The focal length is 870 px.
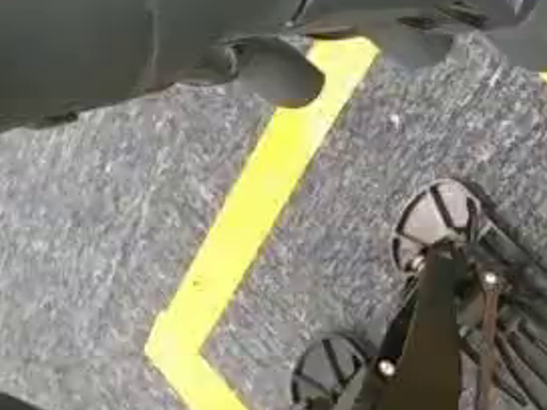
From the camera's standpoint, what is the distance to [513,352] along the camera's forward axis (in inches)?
22.68

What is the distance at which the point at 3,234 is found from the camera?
38.11 inches

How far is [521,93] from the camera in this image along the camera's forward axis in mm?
577

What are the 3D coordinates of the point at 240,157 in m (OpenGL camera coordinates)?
(-0.024, 0.038, -0.744)

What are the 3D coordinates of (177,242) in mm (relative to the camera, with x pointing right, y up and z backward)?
(-81, -35, -802)

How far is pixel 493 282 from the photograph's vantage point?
0.569 metres

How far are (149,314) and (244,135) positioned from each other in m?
0.209

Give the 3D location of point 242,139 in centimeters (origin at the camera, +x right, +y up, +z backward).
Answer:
(-2.2, 5.3, -74.1)

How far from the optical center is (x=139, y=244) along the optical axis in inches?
32.84

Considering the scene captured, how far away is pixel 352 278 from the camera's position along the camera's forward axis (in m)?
0.679

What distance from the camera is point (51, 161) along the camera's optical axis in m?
0.903

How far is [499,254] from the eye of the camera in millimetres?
584

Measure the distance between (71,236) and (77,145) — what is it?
0.090 m

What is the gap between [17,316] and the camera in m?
0.970
